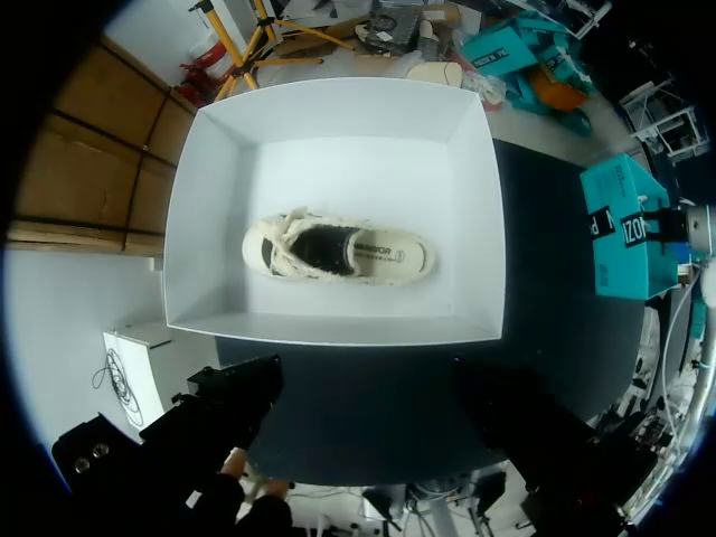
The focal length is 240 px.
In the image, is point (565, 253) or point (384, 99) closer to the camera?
point (384, 99)

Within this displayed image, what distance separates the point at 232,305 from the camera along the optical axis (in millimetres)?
347

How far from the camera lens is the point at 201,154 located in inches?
9.53

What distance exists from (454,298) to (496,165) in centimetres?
20.4

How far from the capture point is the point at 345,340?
8.85 inches

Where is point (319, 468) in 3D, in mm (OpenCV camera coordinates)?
(-91, 384, 350)

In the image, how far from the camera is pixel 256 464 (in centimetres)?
35.2

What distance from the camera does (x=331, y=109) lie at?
10.51 inches

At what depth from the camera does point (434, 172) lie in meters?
0.344

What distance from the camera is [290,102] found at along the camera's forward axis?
24.2 centimetres

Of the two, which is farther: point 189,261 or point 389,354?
point 389,354

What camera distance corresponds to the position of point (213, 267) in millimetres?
310

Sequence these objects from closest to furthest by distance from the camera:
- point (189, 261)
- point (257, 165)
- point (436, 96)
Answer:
point (436, 96)
point (189, 261)
point (257, 165)

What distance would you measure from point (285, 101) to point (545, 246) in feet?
1.597

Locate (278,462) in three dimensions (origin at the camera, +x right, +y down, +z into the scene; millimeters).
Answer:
(-180, 386, 351)

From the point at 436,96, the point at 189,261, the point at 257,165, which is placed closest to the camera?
the point at 436,96

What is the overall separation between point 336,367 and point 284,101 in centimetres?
39.5

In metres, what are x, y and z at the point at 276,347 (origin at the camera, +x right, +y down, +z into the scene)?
(-0.140, 0.114, 0.346)

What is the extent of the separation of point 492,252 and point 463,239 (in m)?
0.085

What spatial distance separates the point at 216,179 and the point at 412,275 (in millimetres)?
328

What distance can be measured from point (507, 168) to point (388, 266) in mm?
296

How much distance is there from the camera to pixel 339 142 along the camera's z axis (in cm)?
34.3
